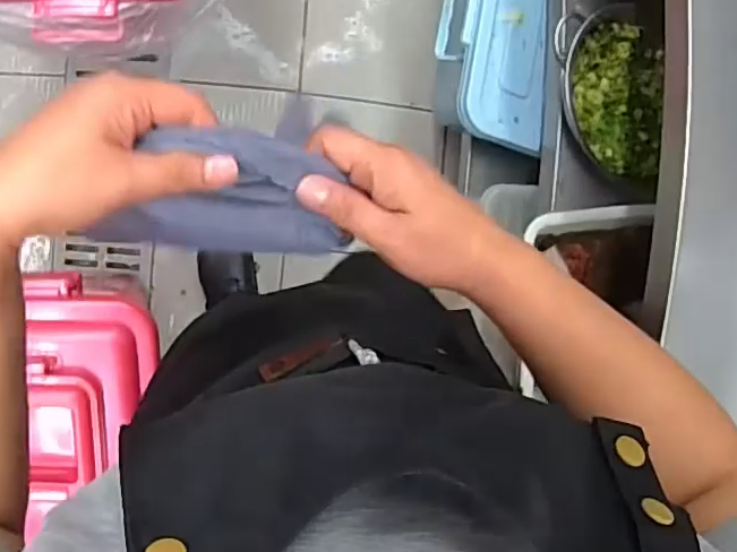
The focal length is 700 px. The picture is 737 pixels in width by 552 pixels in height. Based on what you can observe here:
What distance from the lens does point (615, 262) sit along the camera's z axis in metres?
0.932

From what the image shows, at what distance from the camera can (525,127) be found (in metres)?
0.979

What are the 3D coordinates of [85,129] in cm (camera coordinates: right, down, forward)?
(-12.7, -6.9, 29.6)

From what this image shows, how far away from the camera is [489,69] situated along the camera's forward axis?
0.956 m

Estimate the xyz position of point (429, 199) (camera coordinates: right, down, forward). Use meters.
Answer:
(0.035, -0.043, 0.393)

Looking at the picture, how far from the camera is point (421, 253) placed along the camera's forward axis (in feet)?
1.267

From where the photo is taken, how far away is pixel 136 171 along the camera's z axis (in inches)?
12.20

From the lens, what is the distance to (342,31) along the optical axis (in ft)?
4.287

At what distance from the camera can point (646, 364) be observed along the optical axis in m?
0.378

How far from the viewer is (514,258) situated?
15.72 inches

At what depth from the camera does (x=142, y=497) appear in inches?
9.73

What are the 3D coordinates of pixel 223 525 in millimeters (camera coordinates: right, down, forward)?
(-50, 91, 238)
